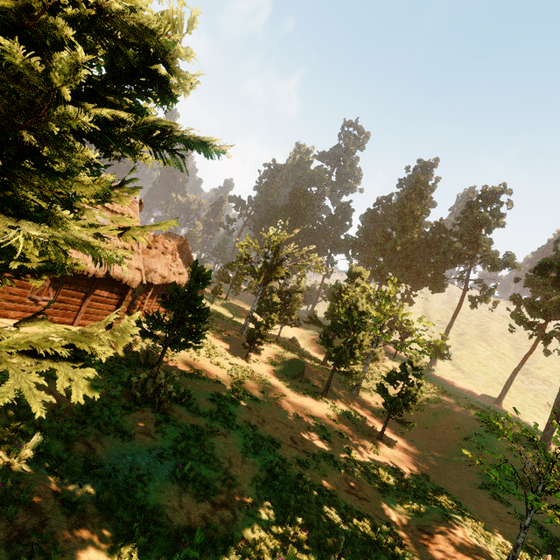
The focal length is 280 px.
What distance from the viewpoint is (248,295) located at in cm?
7388

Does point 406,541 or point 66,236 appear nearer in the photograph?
point 66,236

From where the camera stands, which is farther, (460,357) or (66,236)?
(460,357)

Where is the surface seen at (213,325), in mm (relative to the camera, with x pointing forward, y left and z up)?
(31438, 7516, -5158)

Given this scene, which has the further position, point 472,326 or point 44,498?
point 472,326

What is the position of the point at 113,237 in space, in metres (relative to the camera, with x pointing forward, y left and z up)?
(16.39, 9.76, 2.48)

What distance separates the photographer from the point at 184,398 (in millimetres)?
12648

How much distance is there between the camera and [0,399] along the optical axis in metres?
3.53

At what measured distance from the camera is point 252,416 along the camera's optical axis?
14594 millimetres

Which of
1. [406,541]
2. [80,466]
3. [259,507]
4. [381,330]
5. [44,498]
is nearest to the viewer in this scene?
[44,498]

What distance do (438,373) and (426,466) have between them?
26981mm

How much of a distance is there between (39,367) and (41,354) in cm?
35

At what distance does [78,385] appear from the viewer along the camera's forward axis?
14.0 feet

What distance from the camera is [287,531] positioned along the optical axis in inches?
316

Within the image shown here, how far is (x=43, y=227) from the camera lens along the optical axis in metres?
2.07

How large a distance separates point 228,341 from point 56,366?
24.6 metres

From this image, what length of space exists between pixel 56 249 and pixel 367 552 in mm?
11746

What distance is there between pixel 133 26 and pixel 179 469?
10231 mm

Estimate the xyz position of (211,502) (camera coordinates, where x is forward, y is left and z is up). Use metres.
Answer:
(8.05, 1.98, -6.41)

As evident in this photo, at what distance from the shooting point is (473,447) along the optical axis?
21328 mm

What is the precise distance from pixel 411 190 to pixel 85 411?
5724 centimetres

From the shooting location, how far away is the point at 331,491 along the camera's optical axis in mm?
11086

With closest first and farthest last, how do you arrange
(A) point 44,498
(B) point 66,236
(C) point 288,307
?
1. (B) point 66,236
2. (A) point 44,498
3. (C) point 288,307
